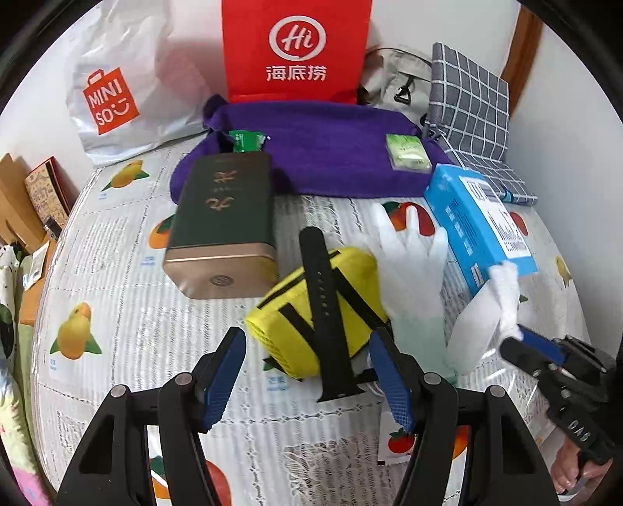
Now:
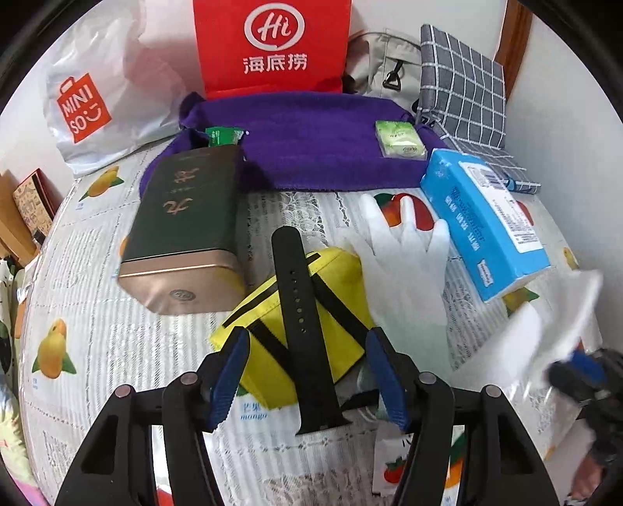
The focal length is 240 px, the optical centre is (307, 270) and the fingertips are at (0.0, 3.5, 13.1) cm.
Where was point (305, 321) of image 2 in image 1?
[327, 305]
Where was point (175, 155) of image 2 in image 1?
[209, 157]
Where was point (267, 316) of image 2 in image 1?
[295, 300]
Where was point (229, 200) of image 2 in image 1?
[267, 202]
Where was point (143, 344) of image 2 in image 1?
[175, 325]
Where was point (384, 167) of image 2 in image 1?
[393, 179]
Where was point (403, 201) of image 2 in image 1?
[408, 210]
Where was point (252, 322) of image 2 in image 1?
[283, 305]
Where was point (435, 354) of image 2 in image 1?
[433, 343]
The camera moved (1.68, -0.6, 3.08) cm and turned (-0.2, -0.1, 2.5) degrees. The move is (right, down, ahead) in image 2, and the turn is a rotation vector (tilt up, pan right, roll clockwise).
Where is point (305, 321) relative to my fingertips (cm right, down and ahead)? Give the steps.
Same point in image 1: (327, 305)
Lens distortion: small
With the camera's turn undone = (327, 305) rotated by (0.2, 0.1, -2.5) degrees = (329, 303)
Parallax in x = 329 - 305 = 24 px
Pixels from centre = 329 - 307 = 22 px
Depth = (focal length * move right - pixels from centre * move ahead) / parallax = (240 * 1.68 - 22 * 3.08) / 24 = (403.2 - 67.76) / 24 = 335.44 / 24 = 14.0 cm
Right of the camera = (x - centre x) * depth / focal length = (305 - 307) * 14.0 / 240 = -0.1 cm
Down from the camera = (y - centre y) * depth / focal length = (321 - 270) * 14.0 / 240 = 3.0 cm
From the fingertips = (right, down, depth) - fingertips = (-0.1, 3.0, 14.0) - (0.0, 3.5, 13.1) = (-0.1, -0.5, 0.9) cm
Between the fingers? maybe
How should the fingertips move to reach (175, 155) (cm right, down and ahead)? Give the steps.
Same point in image 1: (209, 157)
Lens distortion: too large to triangulate
Depth by eye: about 16.3 cm
Right of the camera: about -11.2 cm
Down from the camera: about -9.7 cm
From the fingertips = (right, down, depth) - fingertips = (-11.2, -9.7, 16.3) - (0.0, 3.5, 13.1) = (-11.2, -13.2, 3.2) cm
Between the fingers? no
